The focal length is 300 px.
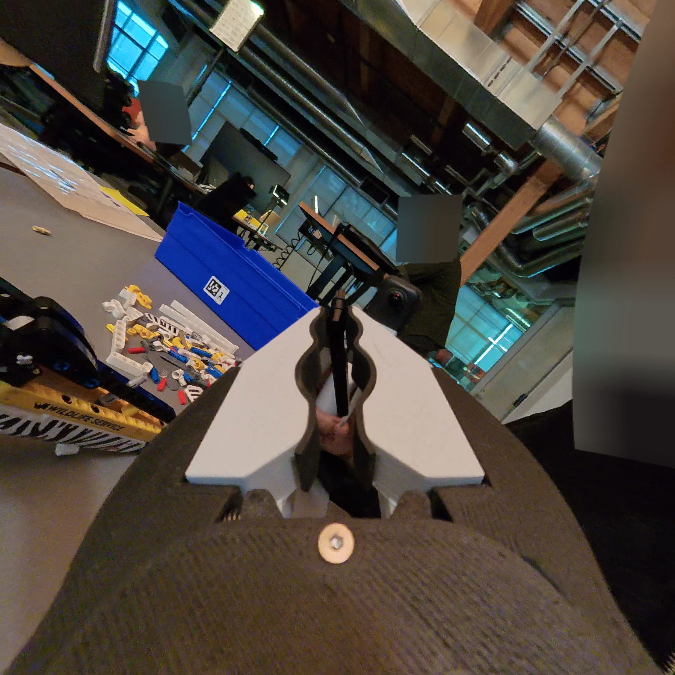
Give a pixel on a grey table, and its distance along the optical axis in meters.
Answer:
(70,249), 0.351 meters

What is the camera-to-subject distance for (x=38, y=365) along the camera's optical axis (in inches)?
4.98

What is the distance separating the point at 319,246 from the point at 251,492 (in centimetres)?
214.0

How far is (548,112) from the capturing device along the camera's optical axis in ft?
7.093

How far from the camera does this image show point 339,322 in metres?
0.133

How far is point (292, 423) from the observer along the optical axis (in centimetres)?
7.6

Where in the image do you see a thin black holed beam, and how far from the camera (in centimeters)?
[339, 367], 15.1 centimeters

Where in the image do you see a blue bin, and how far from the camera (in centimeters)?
(230, 273), 48.4 centimeters

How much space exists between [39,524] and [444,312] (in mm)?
1945

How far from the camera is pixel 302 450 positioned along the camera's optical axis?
0.229 ft

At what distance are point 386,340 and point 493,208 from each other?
4.444 metres

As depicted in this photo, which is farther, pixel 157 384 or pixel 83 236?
pixel 83 236

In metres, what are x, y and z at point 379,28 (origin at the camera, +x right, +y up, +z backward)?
(0.340, 2.457, -2.404)

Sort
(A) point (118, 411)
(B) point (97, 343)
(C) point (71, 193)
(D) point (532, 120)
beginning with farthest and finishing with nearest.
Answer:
(D) point (532, 120) > (C) point (71, 193) > (B) point (97, 343) > (A) point (118, 411)

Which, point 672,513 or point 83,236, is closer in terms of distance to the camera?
point 672,513

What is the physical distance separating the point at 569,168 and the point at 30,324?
3.171 m

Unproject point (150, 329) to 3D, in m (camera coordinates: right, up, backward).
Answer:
(-0.201, 0.008, -0.328)

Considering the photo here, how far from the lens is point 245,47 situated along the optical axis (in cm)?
495.4

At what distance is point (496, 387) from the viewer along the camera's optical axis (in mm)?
3597

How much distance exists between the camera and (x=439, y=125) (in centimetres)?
374.2
